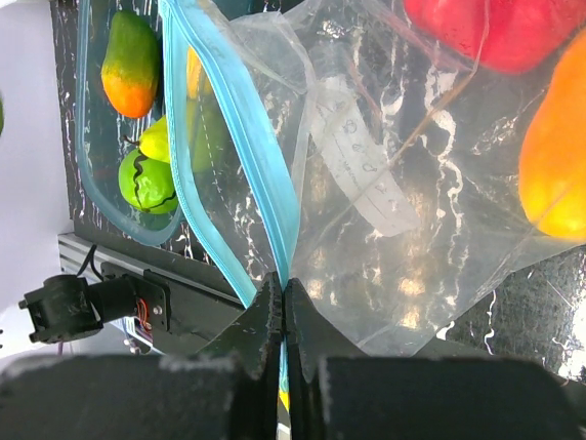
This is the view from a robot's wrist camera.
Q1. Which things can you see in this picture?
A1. A clear plastic bag with a blue edge, several colorful fruit-like items, a blue-rimmed container, a dark speckled countertop, a black gripper and part of a robot arm are in view.

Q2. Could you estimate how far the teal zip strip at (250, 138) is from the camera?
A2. about 5.2 inches

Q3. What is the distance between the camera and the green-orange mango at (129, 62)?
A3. about 18.8 inches

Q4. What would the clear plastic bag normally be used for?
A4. It is normally used for storing or carrying things such as food.

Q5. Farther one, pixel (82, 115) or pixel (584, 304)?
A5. pixel (82, 115)

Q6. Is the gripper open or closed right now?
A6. It is closed, with its fingers together on the blue edge of the bag.

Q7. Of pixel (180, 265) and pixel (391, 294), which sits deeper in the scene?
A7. pixel (180, 265)

